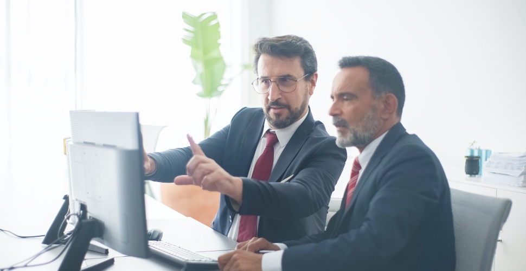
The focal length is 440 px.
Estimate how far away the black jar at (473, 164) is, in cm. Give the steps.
Edge pixels: (472, 155), (472, 176)
Physical size: about 12.2 cm
Size in pixels = 176 - 155 = 21 px
Distance = focal length * physical size / size in pixels = 440 * 12.2 / 21 = 255.6 cm
